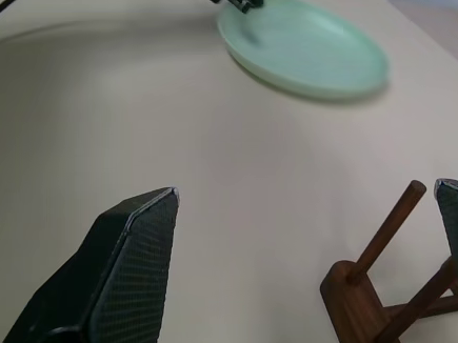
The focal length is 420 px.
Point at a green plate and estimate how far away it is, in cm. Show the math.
Position in the image: (323, 51)
Opposite edges: (218, 20), (386, 76)
Apparent size = √((386 - 218)² + (76 - 20)²) = 177 px
Real size ≈ 19.1 cm
Depth = focal length · real size / apparent size = 420 · 19.1 / 177 = 45.3 cm
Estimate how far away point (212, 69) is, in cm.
39.3
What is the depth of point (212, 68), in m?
0.395
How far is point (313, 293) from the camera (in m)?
0.243
